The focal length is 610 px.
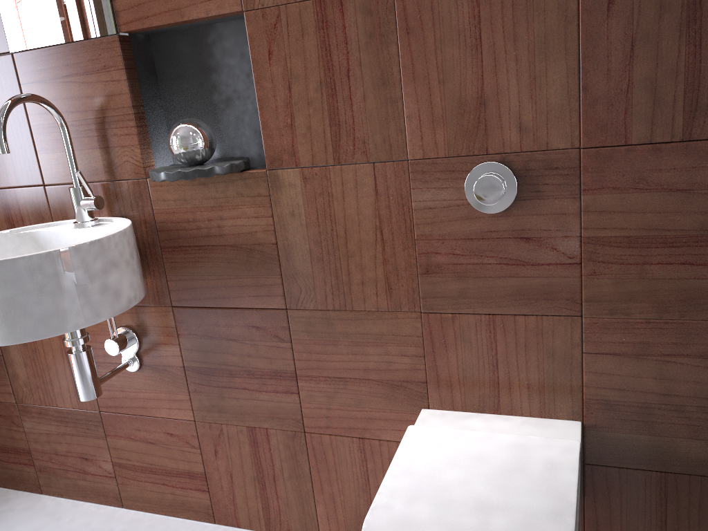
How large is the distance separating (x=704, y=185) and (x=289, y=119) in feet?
2.54

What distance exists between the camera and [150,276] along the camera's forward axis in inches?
59.3

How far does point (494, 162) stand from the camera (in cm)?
113

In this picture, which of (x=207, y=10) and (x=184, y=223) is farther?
(x=184, y=223)

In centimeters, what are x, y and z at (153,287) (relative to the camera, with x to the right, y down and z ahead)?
(-49, 5, 151)

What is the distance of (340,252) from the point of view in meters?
1.31

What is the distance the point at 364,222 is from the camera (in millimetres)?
1270

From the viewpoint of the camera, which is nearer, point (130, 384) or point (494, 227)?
point (494, 227)

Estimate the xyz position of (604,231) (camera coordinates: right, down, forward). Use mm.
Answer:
(450, -62, 1102)

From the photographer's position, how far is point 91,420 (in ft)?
5.68

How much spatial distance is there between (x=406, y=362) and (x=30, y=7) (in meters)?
1.17

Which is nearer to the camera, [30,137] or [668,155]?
[668,155]

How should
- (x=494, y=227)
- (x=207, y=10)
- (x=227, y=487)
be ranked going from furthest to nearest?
(x=227, y=487), (x=207, y=10), (x=494, y=227)

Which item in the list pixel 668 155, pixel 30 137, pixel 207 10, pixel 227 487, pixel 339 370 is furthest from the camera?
pixel 227 487

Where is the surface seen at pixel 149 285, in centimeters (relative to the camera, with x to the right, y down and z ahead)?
(-51, 5, 152)

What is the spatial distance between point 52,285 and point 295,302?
0.49m

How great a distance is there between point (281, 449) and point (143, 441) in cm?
43

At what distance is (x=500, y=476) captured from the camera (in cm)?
105

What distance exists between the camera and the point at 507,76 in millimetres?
1090

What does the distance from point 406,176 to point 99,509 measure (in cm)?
137

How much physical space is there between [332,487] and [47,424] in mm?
904

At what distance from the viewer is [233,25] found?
137cm

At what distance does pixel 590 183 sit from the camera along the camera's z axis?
3.57ft
